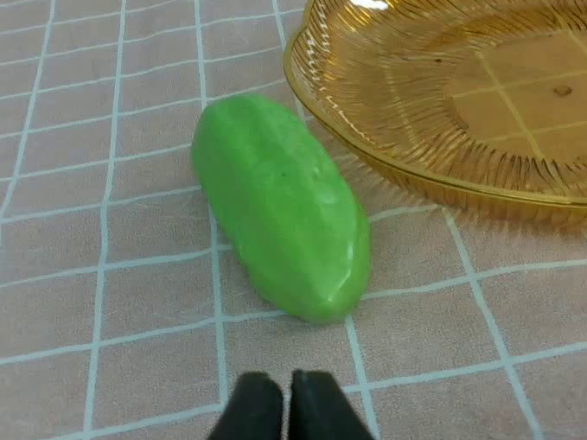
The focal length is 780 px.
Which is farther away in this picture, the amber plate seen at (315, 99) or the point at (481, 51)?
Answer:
The point at (481, 51).
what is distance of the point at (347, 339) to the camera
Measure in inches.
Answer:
10.8 inches.
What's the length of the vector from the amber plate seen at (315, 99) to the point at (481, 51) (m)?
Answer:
0.110 metres.
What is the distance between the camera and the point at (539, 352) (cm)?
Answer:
26.0 centimetres.
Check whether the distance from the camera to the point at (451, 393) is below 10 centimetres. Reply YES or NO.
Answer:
NO.
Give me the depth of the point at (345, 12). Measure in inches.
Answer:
15.5 inches.
